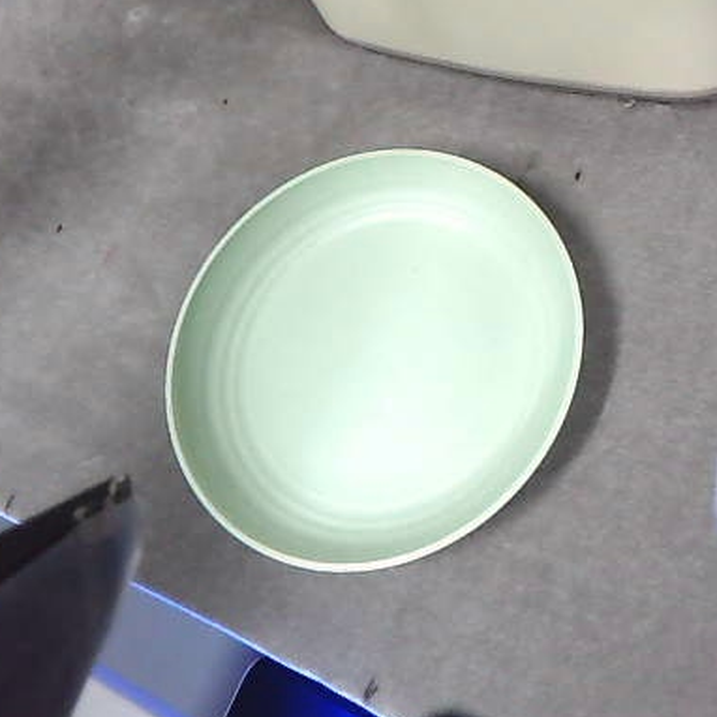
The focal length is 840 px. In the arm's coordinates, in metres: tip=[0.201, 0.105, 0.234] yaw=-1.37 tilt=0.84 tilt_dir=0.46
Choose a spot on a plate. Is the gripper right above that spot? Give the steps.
Plate: at (376, 355)
Going straight down, the gripper lands at: (588, 637)
Offset right in the image ≈ -0.088 m
Offset up in the image ≈ 0.123 m
Image right, in the arm's axes = (cos(yaw), sin(yaw)) = (cos(-1.37), sin(-1.37)) = (0.199, -0.980)
Image up, in the arm's axes = (-sin(yaw), cos(yaw)) = (0.980, 0.199)
Move = offset right * image right + offset up * image up = -0.088 * (0.199, -0.980) + 0.123 * (0.980, 0.199) = (0.103, 0.111) m
Goal = tip + move = (0.201, 0.105) + (0.103, 0.111) = (0.304, 0.216) m
Length of the move = sqrt(0.103^2 + 0.111^2) = 0.151 m
Lined up (within 0.02 m)? 0.151 >= 0.02, so no
